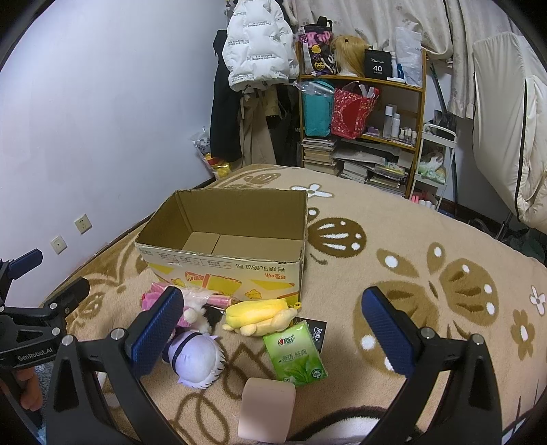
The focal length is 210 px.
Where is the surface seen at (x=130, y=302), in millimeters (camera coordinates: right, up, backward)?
(-257, -135, -300)

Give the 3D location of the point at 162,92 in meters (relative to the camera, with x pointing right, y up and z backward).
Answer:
(-0.647, 0.785, -0.925)

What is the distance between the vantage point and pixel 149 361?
0.199ft

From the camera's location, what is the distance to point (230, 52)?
71.9cm

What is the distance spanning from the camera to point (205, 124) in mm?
1247

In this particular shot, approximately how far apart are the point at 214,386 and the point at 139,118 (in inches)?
49.56

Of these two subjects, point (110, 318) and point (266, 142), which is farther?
point (266, 142)

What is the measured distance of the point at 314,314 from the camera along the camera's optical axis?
28.3cm

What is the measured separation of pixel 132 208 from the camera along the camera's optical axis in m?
1.07

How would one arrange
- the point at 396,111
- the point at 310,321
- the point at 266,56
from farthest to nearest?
1. the point at 396,111
2. the point at 266,56
3. the point at 310,321

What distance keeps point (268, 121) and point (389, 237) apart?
106.2cm

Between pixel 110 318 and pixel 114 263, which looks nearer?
pixel 110 318

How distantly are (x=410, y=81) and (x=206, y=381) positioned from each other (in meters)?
1.27

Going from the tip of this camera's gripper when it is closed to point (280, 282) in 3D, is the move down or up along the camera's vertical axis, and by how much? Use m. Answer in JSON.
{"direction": "down", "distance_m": 0.031}

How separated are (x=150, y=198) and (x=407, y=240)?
4.347ft

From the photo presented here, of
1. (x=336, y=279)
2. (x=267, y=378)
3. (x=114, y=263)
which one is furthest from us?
(x=114, y=263)

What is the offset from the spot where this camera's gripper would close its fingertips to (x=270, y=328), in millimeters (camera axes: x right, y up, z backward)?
(-4, -73, -81)

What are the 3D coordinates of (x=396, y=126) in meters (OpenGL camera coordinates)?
(0.686, 0.561, -0.928)

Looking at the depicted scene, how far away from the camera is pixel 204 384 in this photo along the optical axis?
0.20 m

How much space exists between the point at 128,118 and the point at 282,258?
114.2cm

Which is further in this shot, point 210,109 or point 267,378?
point 210,109

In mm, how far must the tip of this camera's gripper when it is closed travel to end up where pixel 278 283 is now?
132

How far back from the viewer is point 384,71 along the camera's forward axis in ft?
2.38

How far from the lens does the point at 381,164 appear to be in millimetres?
1045

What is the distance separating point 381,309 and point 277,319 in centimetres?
14.7

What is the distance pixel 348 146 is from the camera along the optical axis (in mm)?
1137

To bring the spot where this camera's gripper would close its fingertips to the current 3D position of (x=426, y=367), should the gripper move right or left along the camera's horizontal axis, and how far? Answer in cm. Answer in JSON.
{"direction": "right", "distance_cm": 5.0}
